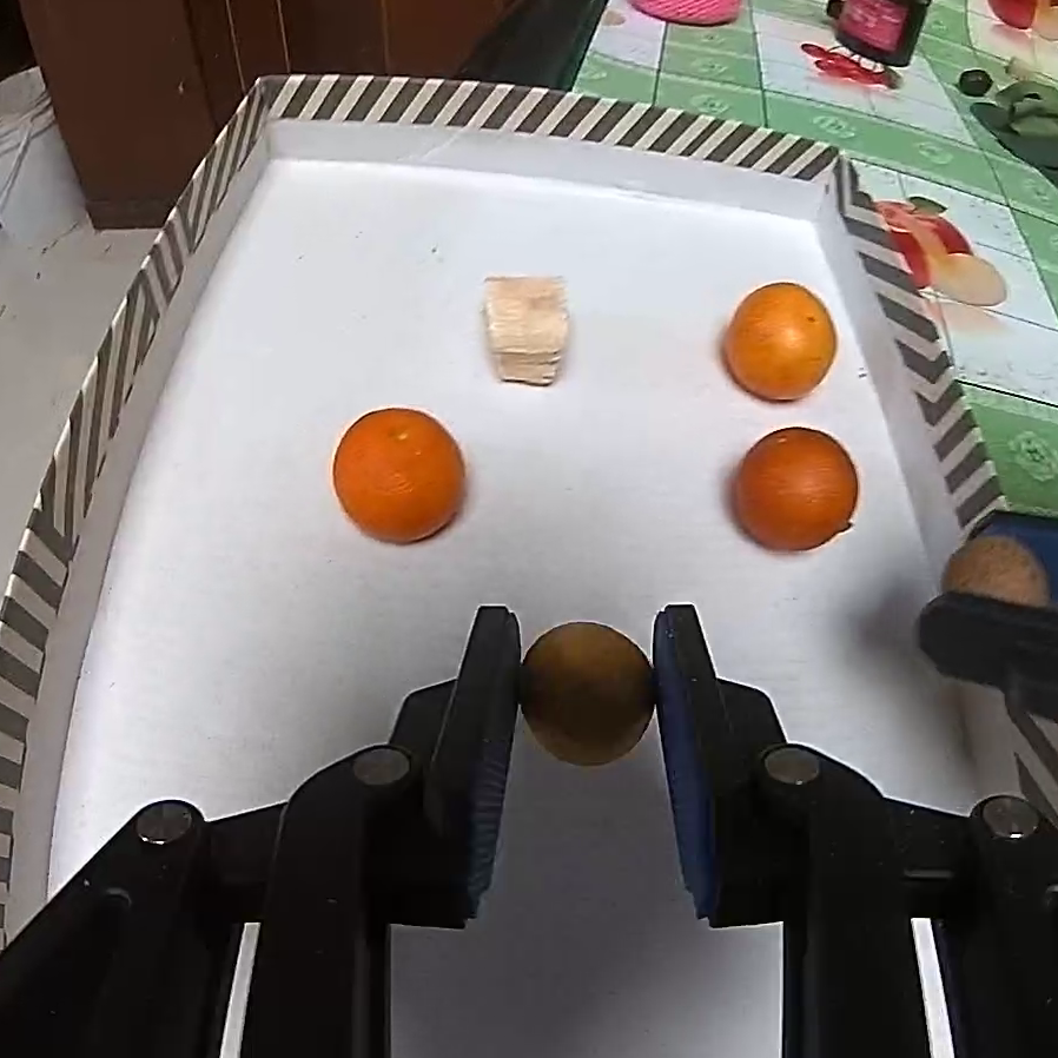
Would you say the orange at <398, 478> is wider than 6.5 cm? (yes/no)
no
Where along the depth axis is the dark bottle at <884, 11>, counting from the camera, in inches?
Estimated at 15.1 in.
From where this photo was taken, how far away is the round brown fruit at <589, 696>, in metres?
Its depth is about 0.109 m.
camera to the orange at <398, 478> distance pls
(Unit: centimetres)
Estimated at 15.4 cm.
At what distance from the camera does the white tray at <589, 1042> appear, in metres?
The depth is 0.109 m.
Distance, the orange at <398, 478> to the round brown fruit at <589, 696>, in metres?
It comes to 0.069 m.
